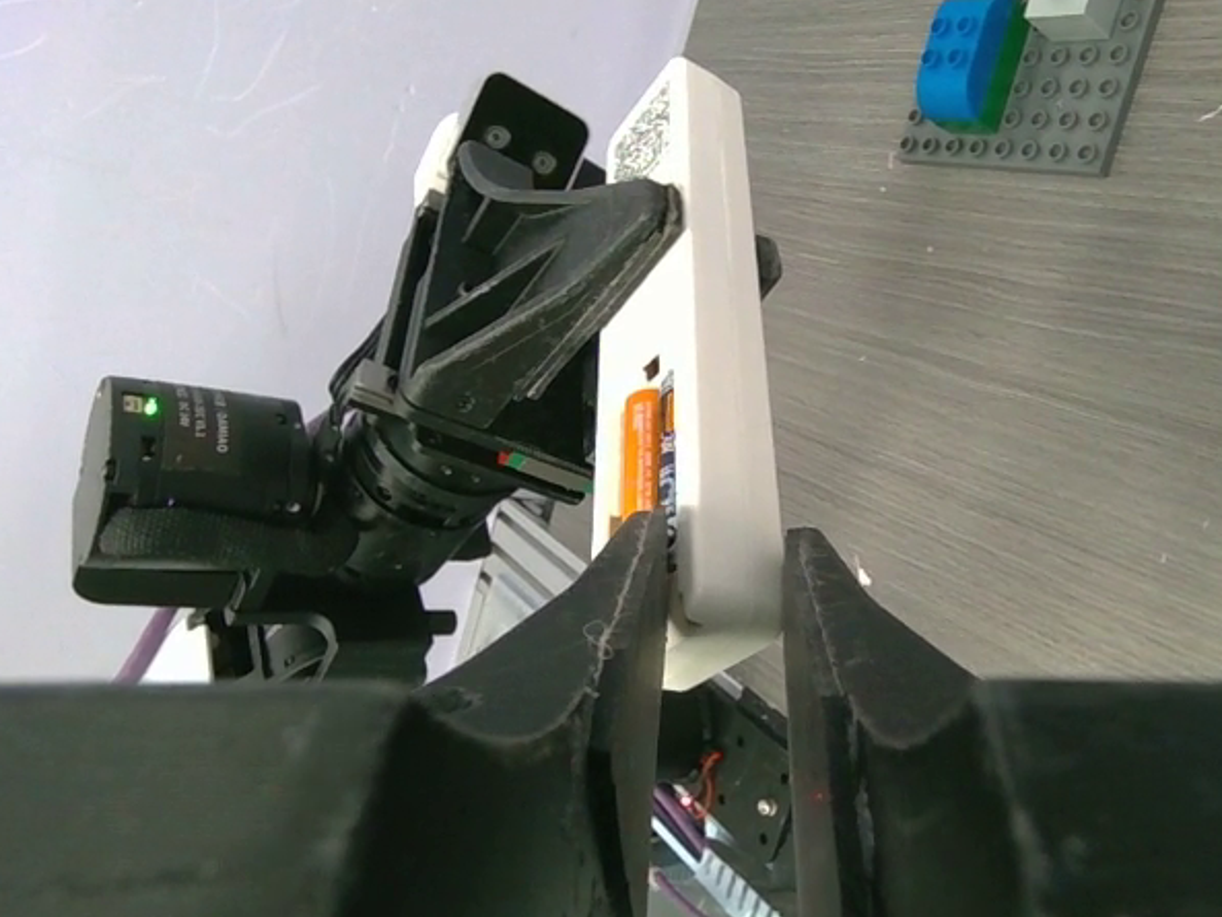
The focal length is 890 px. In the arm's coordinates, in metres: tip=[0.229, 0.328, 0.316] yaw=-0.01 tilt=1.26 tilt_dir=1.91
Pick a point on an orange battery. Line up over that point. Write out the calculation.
Orange battery: pixel (639, 468)
Spot straight below the gripper: (726, 542)
Error right in the image ≈ -0.019 m
Error up in the image ≈ 0.015 m
Image right, in the arm's axes = (cos(yaw), sin(yaw)) = (cos(-0.01), sin(-0.01)) = (1.000, -0.010)
Image up, in the arm's axes = (-sin(yaw), cos(yaw)) = (0.010, 1.000)
Move = error right × image right + error up × image up = -0.019 × (1.000, -0.010) + 0.015 × (0.010, 1.000) = (-0.019, 0.015) m
Target = tip + move = (0.229, 0.328) + (-0.019, 0.015) = (0.210, 0.343) m
Length of the move = √((-0.019)² + 0.015²) = 0.024 m
Lined up already (within 0.02 m)? 0.024 ≥ 0.02, so no
